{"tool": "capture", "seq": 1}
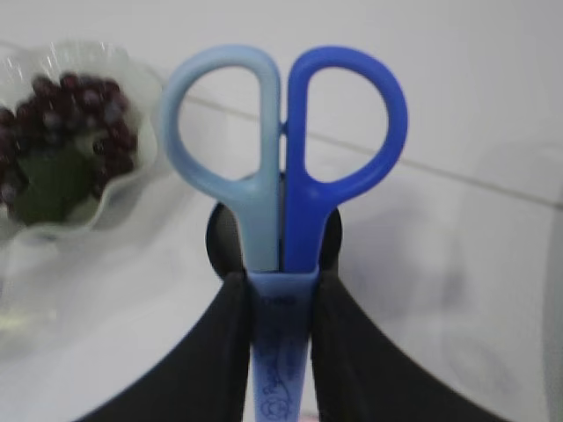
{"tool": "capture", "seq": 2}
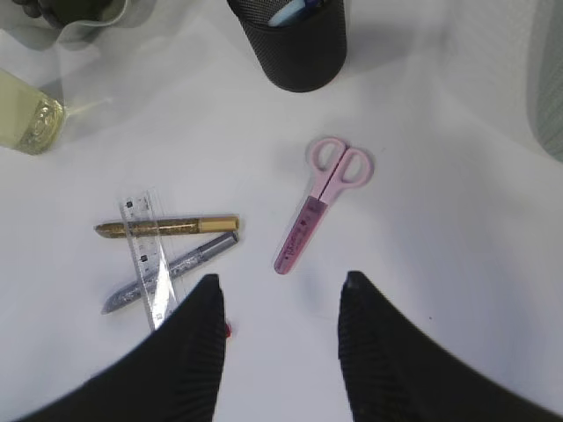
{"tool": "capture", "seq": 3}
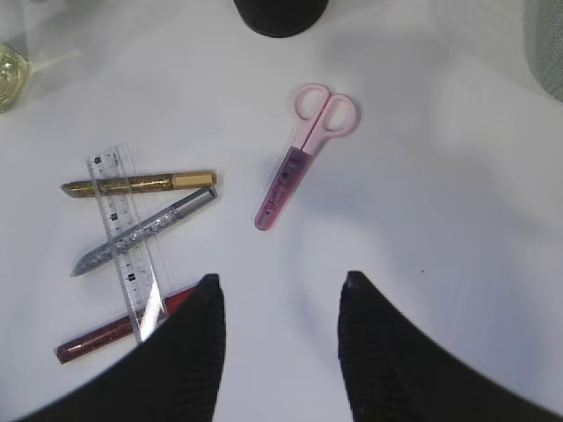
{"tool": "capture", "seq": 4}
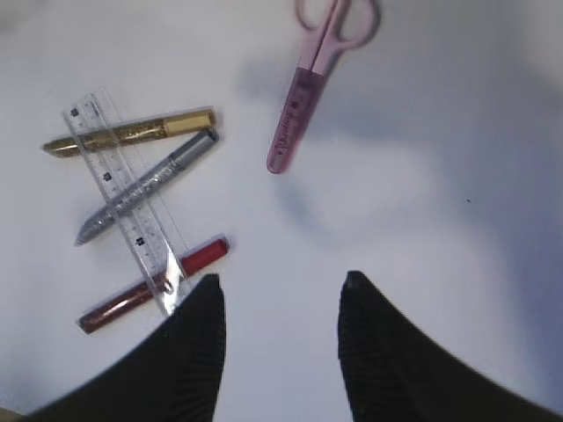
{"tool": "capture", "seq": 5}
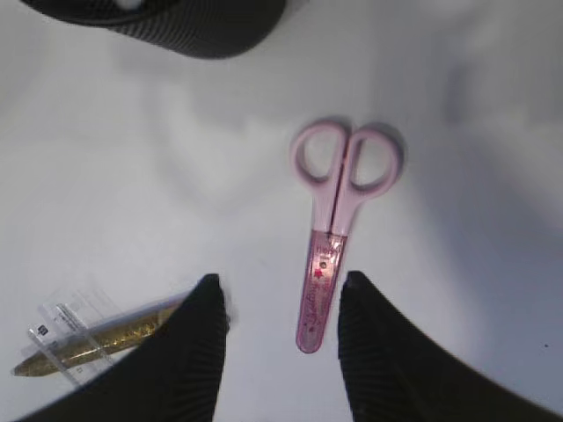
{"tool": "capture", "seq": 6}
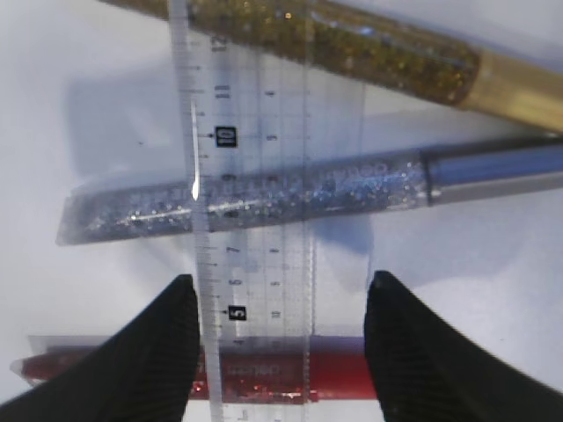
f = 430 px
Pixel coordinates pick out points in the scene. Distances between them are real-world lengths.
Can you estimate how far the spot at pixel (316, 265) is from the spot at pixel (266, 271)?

17 mm

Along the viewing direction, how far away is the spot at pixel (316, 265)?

128 mm

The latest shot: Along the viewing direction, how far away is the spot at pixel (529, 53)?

99 mm

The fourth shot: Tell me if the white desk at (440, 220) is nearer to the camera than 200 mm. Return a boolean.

false

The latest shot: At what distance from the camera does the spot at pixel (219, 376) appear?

135 mm

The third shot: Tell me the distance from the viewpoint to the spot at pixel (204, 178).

337 mm

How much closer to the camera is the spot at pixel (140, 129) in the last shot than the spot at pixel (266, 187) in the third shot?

221 mm

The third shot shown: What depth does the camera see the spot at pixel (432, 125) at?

320 mm

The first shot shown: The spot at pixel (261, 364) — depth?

127 mm

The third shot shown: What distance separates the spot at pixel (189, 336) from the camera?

85 mm

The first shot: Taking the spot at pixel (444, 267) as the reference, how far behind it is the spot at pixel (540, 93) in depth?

70 mm

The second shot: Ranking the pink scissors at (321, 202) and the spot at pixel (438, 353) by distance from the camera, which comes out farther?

the pink scissors at (321, 202)

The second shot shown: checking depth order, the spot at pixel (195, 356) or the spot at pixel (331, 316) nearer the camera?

the spot at pixel (195, 356)

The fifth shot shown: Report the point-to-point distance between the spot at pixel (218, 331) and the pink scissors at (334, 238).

122 mm

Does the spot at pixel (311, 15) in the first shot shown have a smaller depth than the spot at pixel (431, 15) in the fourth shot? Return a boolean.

false

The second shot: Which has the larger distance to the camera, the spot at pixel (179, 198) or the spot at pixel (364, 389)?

the spot at pixel (179, 198)

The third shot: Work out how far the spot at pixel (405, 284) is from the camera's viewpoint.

305 mm

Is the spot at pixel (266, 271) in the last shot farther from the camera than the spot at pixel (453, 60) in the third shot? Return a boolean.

false

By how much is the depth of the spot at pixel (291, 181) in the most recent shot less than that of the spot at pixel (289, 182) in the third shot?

223 mm

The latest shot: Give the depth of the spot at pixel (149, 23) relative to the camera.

105 mm

